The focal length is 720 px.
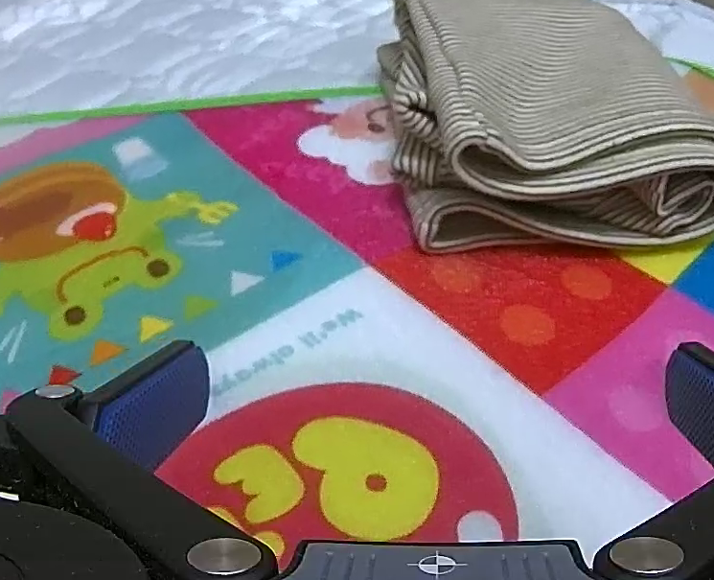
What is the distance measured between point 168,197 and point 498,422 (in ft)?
0.686

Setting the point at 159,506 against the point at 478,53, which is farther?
the point at 478,53

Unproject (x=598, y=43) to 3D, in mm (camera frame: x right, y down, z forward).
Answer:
(128, -130, 352)

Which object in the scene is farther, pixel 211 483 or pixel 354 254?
pixel 354 254

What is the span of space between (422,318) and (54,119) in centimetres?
29.0

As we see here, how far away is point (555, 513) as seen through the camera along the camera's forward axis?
0.226 metres

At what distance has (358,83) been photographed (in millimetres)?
460

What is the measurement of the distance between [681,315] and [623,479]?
93 mm

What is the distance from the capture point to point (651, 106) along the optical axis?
12.00 inches

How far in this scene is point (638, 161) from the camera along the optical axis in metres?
0.291

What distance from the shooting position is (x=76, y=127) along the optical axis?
1.387 ft

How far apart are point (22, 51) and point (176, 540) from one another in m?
0.573

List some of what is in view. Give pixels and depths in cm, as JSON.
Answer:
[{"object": "beige striped garment", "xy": [548, 115], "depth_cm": 31.4}, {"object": "white quilted mattress", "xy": [97, 19], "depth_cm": 57.9}, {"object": "colourful cartoon mat", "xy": [335, 308], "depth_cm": 30.0}]

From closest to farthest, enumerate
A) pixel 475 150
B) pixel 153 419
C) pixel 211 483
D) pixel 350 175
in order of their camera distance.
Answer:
1. pixel 153 419
2. pixel 211 483
3. pixel 475 150
4. pixel 350 175

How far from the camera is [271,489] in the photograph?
236 mm

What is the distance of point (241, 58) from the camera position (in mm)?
494

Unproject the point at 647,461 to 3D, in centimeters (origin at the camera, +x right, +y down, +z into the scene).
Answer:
(10.2, 6.5, 24.1)

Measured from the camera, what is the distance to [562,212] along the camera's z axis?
31.9 centimetres
